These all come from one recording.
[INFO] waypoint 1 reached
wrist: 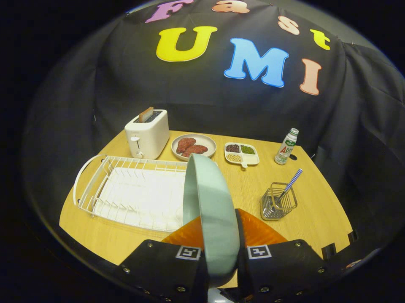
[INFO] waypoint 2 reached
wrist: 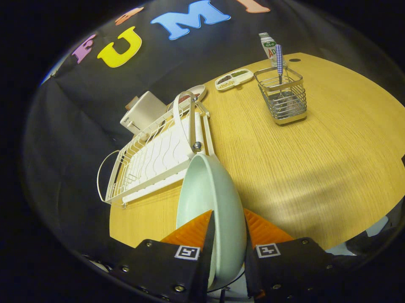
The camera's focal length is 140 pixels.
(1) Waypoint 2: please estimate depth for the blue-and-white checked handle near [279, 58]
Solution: 172 millimeters
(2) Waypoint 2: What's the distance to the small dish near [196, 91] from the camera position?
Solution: 577 millimeters
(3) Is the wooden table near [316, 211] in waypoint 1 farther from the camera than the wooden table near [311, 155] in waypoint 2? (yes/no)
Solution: Yes
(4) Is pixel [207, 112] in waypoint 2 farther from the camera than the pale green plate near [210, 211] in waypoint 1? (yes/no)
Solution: Yes
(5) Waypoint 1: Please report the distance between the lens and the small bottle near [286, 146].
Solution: 498 millimeters
